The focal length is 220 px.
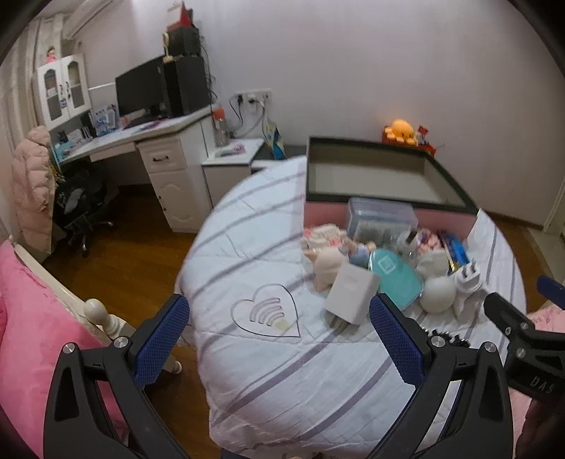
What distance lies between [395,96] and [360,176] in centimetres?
115.2

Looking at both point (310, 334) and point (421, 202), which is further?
point (421, 202)

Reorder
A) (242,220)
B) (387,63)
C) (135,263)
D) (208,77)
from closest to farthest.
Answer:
1. (242,220)
2. (387,63)
3. (208,77)
4. (135,263)

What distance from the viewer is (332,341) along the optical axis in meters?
0.165

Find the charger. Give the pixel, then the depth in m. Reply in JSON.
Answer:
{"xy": [351, 297], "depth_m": 0.176}

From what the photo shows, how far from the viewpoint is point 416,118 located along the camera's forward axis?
106.8cm

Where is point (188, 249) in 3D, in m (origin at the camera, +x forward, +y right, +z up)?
(1.293, -0.560, -0.105)

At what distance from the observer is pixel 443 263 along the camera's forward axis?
17.0 centimetres

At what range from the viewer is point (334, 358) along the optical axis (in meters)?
0.153

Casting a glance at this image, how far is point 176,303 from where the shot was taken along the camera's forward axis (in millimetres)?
93

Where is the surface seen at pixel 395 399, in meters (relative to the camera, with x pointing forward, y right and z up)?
(0.114, 0.094, -0.132)

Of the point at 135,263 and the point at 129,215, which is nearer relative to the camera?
the point at 135,263

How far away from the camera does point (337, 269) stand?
20.2 centimetres

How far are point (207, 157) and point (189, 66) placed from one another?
60.0 centimetres

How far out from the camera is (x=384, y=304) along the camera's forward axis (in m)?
0.092

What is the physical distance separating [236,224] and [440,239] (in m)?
0.284

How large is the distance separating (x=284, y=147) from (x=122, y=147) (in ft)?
3.325

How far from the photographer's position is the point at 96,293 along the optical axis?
1063 mm
